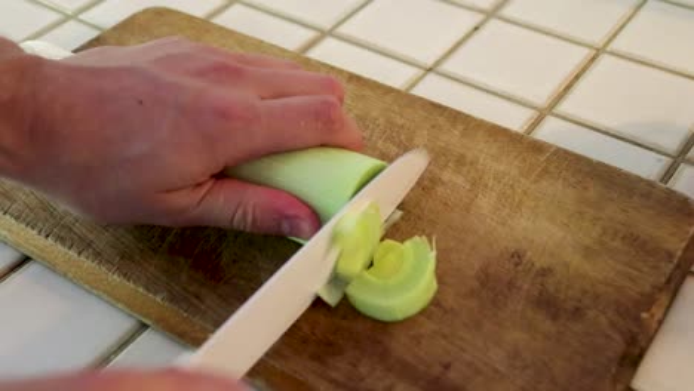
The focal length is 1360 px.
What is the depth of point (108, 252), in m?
0.742
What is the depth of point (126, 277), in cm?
72.9
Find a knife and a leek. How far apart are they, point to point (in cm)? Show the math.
Knife: at (298, 279), depth: about 67.3 cm
Leek: at (313, 175), depth: about 71.4 cm
Gap in the image plane: about 5.2 cm
Depth gap = 71.4 - 67.3 = 4.1 cm
Distance = sqrt(gap in the image plane^2 + depth gap^2) = sqrt(5.2^2 + 4.1^2) = 6.6 cm
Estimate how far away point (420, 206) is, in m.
0.761
